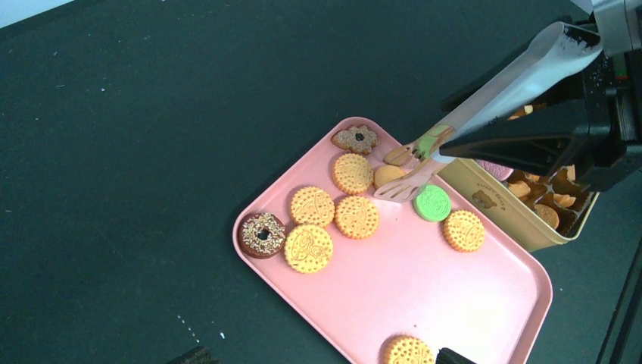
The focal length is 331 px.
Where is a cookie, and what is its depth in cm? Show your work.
Location: (387, 174)
Edges: (374, 180), (400, 167)
Apparent size = sqrt((400 - 374)^2 + (180 - 167)^2) = 29 px
Real size ≈ 3.1 cm
Distance = focal length * real size / apparent size = 331 * 3.1 / 29 = 35.4 cm
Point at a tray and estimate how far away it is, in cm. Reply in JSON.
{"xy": [484, 303], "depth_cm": 34.8}
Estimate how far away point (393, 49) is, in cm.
47.3
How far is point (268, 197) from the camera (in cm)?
33.9
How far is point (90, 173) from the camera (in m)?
0.318
